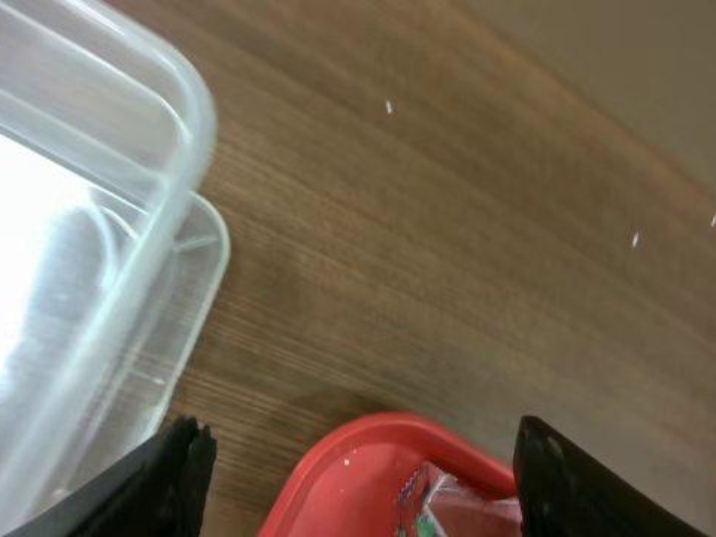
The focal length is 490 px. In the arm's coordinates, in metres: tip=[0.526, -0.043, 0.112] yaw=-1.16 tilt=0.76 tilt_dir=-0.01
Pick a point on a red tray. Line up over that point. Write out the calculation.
Red tray: pixel (337, 498)
Spot straight below the gripper: (256, 407)
Offset right in the picture ≈ 0.037 m
Offset up in the picture ≈ -0.039 m
Picture right, in the arm's axes = (cos(yaw), sin(yaw)) = (cos(-1.16), sin(-1.16)) = (0.399, -0.917)
Picture up, in the arm's axes = (-sin(yaw), cos(yaw)) = (0.917, 0.399)
Move = offset right * picture right + offset up * picture up = 0.037 * (0.399, -0.917) + (-0.039) * (0.917, 0.399) = (-0.021, -0.049) m
Goal = tip + move = (0.526, -0.043) + (-0.021, -0.049) = (0.505, -0.092) m
Distance to move = sqrt((-0.021)^2 + (-0.049)^2) = 0.053 m
Already lined up (within 0.02 m)? 0.053 >= 0.02, so no
